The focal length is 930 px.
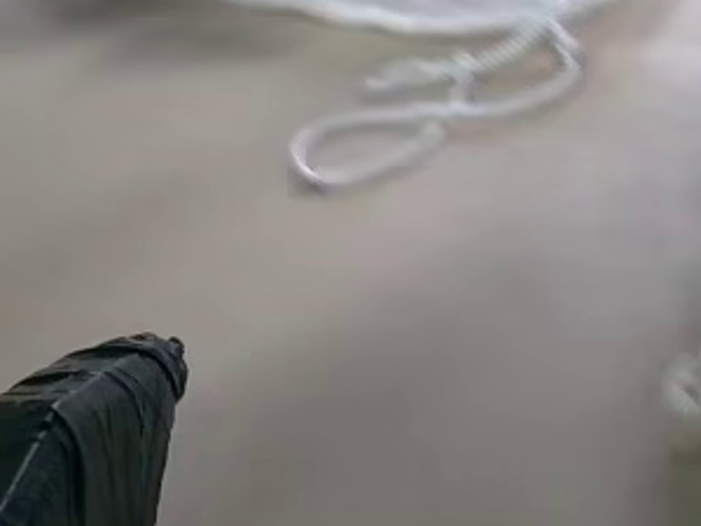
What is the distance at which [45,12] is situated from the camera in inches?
12.82

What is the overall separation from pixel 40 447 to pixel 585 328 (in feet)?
0.427

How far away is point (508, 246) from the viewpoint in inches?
7.96

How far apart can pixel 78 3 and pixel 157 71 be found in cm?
6.7

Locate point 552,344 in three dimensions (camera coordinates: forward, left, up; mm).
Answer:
(177, -39, -16)

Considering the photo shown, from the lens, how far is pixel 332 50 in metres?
0.284

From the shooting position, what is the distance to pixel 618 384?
6.56 inches

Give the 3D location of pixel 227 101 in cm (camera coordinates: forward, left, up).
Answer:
(26.5, 3.5, 4.6)

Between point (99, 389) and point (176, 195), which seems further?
point (176, 195)

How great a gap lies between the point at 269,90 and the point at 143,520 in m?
0.194

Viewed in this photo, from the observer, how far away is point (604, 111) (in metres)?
0.243

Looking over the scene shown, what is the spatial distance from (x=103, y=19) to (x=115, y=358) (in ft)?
0.821

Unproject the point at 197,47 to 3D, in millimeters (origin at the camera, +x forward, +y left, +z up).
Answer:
(293, 48, 68)

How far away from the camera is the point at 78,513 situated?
0.235 feet

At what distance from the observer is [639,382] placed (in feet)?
0.547

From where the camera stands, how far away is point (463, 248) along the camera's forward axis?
0.203 meters

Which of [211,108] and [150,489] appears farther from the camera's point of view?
[211,108]

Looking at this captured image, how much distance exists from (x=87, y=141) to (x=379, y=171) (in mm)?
83

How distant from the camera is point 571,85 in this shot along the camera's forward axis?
0.256m

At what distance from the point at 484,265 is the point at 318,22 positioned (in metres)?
0.136

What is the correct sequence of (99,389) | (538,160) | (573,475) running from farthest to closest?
(538,160), (573,475), (99,389)

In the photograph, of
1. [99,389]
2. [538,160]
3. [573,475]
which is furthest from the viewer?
[538,160]

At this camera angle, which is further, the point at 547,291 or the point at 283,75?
the point at 283,75
